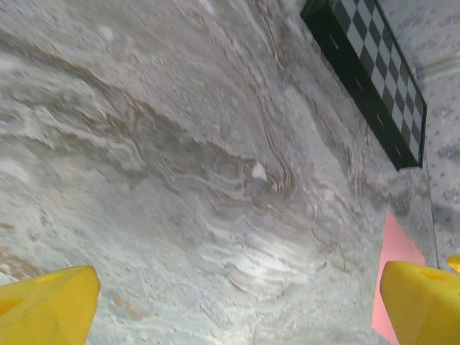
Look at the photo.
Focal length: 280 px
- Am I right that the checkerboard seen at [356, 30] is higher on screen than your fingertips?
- Yes
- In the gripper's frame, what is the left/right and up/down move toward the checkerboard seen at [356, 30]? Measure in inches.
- Right: 7.0 in, up: 3.3 in
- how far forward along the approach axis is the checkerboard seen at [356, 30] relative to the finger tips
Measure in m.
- 0.397 m
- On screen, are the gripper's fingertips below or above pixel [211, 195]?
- Below
